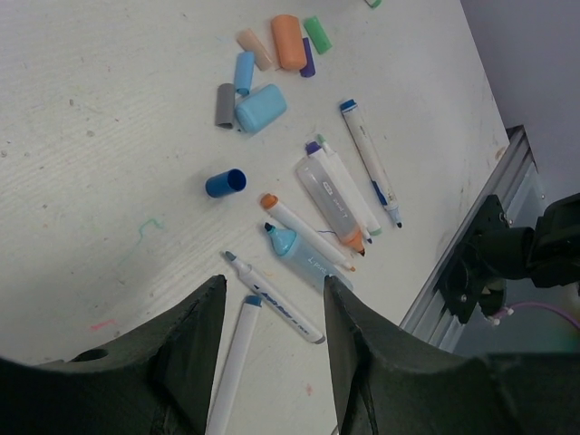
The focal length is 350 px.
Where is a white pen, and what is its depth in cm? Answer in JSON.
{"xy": [248, 275], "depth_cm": 25.2}
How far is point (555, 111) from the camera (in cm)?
57.4
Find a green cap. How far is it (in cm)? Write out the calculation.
Position in the image: (313, 26)
Edge pixels: (308, 18), (326, 51)
Apparent span = sqrt((326 - 308)^2 + (51 - 18)^2) = 38 px
Real span: about 3.1 cm
Depth = focal length * real span / apparent span = 350 * 3.1 / 38 = 28.6 cm
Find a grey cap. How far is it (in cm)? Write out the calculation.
Position in the image: (227, 91)
Edge pixels: (223, 128), (226, 83)
Apparent span = sqrt((226 - 223)^2 + (128 - 83)^2) = 45 px
Real span: about 3.2 cm
Depth = focal length * real span / apparent span = 350 * 3.2 / 45 = 24.9 cm
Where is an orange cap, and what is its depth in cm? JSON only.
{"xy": [268, 199], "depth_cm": 26.8}
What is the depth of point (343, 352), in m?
0.093
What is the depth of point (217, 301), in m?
0.122
